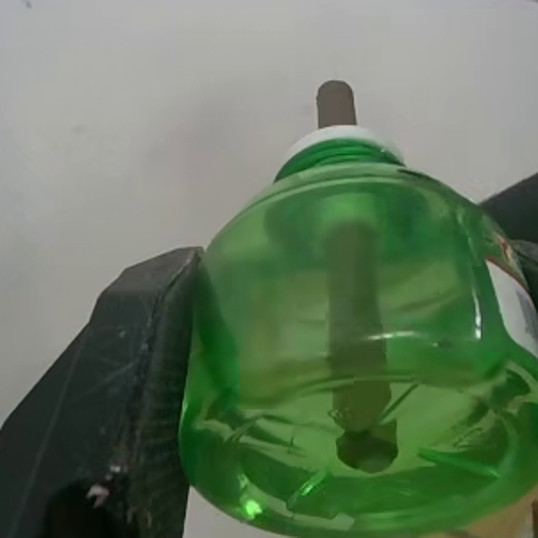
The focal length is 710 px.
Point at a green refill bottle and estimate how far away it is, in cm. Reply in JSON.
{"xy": [374, 397], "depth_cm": 7.5}
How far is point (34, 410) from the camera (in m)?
0.066
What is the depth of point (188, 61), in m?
0.263
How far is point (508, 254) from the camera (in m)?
0.083
